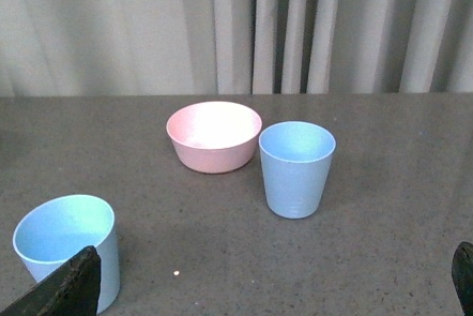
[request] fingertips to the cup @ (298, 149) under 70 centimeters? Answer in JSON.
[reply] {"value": true}
